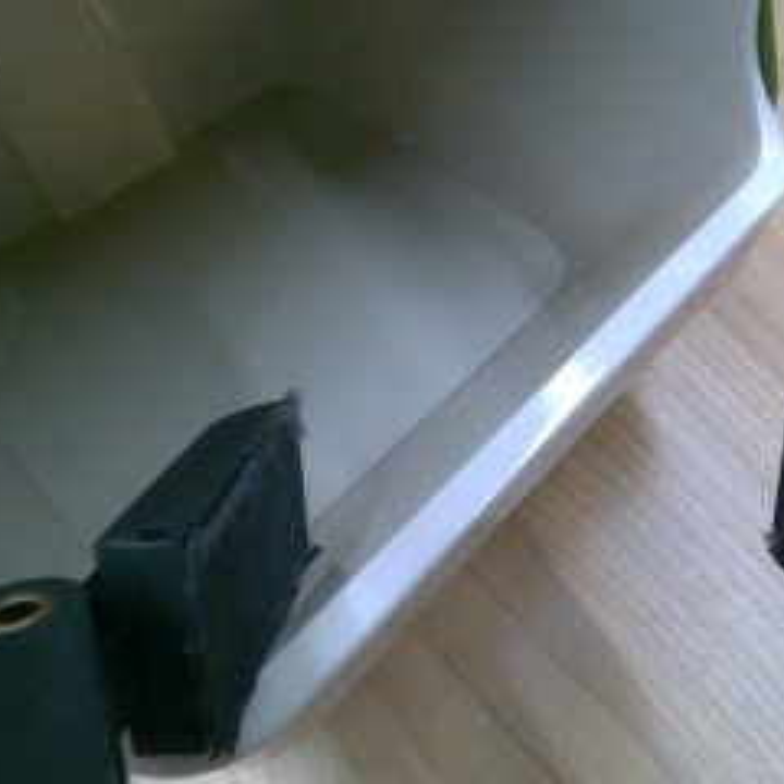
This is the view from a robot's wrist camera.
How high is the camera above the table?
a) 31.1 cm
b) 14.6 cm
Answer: b)
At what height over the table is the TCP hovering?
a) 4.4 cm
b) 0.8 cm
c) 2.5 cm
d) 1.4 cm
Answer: a)
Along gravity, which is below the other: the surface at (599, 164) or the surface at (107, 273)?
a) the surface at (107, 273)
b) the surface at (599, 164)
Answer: a)
